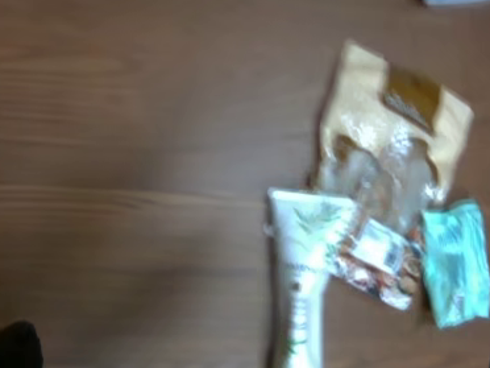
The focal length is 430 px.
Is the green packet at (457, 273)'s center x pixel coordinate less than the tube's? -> no
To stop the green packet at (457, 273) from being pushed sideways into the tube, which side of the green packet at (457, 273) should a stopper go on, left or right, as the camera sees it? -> left
